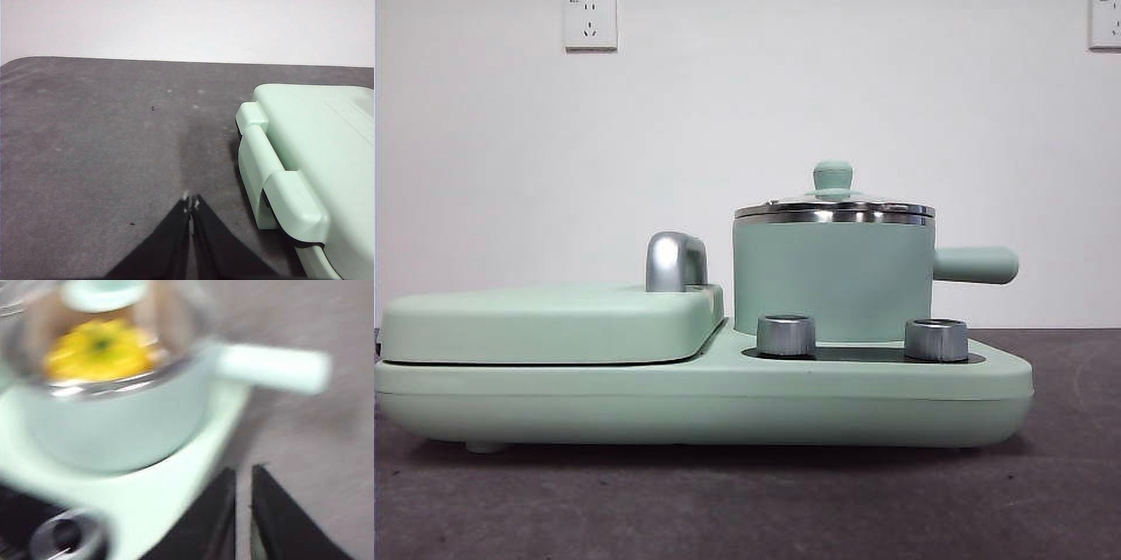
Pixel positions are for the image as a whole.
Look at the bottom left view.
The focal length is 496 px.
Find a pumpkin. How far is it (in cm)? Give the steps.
Pixel: (102, 351)
Opposite edges: (46, 355), (154, 345)
Size in pixels = √((154 - 46)² + (355 - 345)²) = 108 px
Physical size ≈ 8.0 cm
Distance from the camera = focal length · physical size / size in pixels = 496 · 8.0 / 108 = 36.7 cm
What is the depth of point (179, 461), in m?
0.366
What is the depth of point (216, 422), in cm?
39.4
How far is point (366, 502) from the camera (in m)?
0.412
